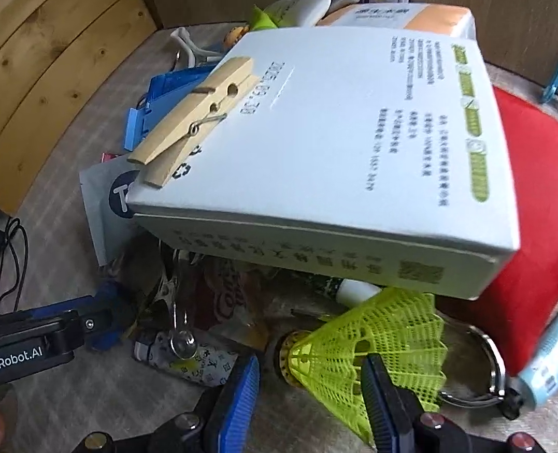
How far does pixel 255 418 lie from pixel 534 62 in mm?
314

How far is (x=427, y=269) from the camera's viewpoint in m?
0.076

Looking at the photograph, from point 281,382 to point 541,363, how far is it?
12.8 cm

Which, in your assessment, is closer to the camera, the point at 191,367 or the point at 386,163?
the point at 386,163

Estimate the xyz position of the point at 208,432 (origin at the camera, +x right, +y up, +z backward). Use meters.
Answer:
(-0.020, -0.052, -0.068)

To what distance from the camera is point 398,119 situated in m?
0.087

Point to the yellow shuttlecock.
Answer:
(370,347)

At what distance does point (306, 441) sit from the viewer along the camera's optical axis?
0.429 feet

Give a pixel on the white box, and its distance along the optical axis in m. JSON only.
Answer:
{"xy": [334, 156], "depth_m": 0.085}

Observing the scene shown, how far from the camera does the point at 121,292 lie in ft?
0.633

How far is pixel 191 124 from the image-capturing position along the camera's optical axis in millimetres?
97

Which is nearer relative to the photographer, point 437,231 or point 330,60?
point 437,231

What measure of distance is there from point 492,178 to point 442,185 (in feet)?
0.049

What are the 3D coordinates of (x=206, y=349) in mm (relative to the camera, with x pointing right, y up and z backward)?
(-40, -65, -160)

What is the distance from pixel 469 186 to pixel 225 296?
12.8 cm

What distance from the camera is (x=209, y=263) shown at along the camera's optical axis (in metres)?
0.167

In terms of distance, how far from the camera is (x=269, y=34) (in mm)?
142

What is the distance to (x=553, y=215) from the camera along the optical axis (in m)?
0.097

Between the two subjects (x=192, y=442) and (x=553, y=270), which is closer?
(x=192, y=442)
